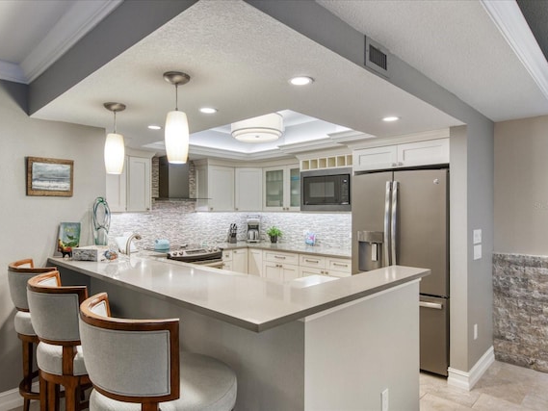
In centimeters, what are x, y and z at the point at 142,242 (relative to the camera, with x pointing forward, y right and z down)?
(487, -181, 50)

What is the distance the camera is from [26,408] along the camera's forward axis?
2.26m

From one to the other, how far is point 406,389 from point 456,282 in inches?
50.6

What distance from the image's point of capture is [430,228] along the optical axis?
3.32 metres

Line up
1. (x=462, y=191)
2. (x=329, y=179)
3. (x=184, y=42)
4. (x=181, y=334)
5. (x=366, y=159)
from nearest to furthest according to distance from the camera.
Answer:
(x=184, y=42) < (x=181, y=334) < (x=462, y=191) < (x=366, y=159) < (x=329, y=179)

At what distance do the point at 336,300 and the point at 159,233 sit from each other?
4002mm

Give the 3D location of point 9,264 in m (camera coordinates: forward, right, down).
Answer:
(2.59, -1.95, 0.43)

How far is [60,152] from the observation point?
2.88 m

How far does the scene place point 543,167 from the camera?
11.4ft

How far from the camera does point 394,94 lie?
2277mm

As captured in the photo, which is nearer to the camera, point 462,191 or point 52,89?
point 52,89

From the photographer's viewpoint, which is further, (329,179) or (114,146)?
(329,179)

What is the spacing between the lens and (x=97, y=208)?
10.0ft

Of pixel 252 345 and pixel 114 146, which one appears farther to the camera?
pixel 114 146

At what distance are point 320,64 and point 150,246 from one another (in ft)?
12.8

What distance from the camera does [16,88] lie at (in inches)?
104

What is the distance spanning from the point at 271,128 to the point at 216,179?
214cm

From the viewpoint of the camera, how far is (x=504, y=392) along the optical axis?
3064 mm

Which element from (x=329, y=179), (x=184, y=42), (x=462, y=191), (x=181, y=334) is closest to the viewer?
(x=184, y=42)

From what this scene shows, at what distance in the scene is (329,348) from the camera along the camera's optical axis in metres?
1.65

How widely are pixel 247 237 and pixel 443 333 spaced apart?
3.57 m

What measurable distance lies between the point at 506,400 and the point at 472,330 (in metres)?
0.56

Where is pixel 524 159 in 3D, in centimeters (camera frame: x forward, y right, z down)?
(359, 243, -45)
